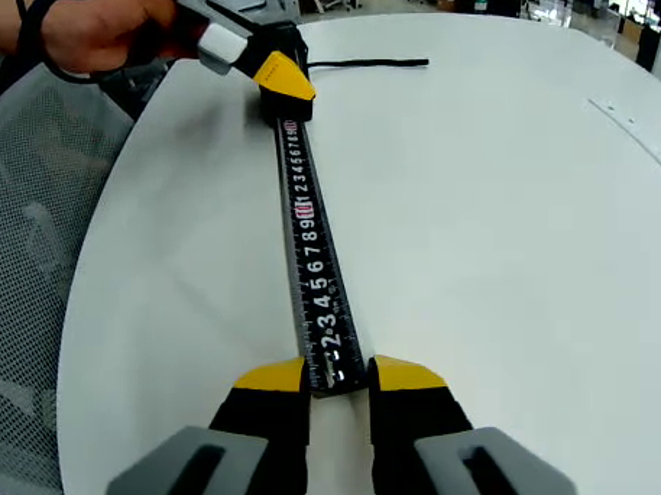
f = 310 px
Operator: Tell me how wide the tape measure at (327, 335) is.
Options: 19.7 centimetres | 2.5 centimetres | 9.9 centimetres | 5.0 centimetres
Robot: 2.5 centimetres
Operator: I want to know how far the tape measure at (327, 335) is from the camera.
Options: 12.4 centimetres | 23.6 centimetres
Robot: 12.4 centimetres
